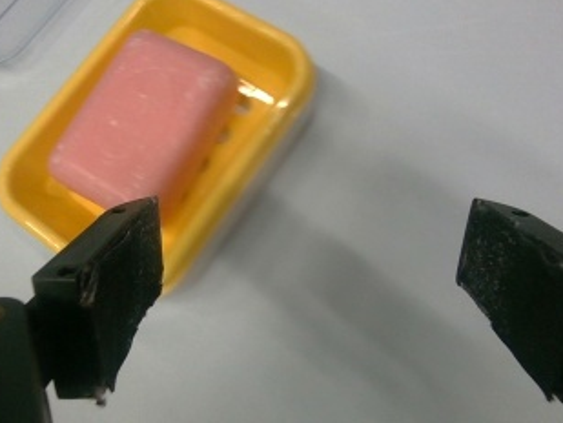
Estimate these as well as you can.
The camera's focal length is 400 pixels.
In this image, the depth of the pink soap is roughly 158 mm.
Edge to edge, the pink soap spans 55 mm.
